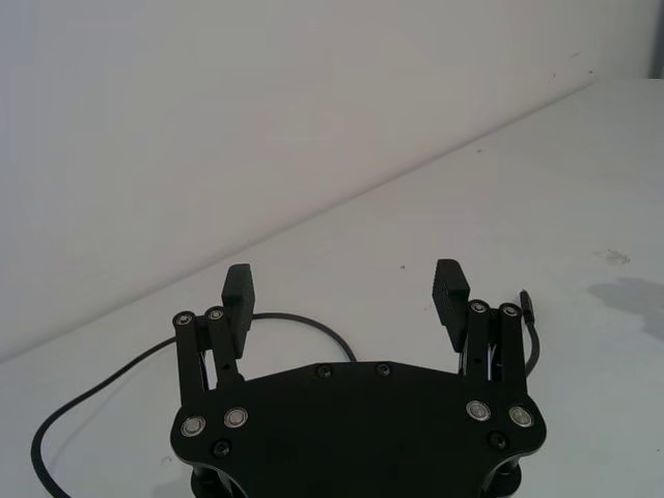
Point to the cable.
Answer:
[302,319]

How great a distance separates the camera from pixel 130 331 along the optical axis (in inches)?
17.21

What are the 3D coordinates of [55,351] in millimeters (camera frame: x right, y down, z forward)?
(-301, 106, 440)

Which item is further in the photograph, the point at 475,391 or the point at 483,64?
the point at 483,64

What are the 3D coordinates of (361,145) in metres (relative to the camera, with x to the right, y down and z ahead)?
(0.038, -0.143, 0.541)

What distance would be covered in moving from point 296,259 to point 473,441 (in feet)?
1.274

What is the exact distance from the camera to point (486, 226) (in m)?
0.434

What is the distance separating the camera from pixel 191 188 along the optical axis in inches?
18.11

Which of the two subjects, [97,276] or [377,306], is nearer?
[377,306]

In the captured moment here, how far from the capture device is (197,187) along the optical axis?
46.3cm

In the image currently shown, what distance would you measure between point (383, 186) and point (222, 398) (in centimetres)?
50.1

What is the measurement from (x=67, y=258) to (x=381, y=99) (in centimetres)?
41.0

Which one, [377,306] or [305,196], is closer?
[377,306]

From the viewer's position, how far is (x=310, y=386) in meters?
0.108

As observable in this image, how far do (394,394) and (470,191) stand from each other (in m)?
0.444

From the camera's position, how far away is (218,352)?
135 mm

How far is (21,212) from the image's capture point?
0.391 metres

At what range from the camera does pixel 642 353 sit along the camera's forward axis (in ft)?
0.888
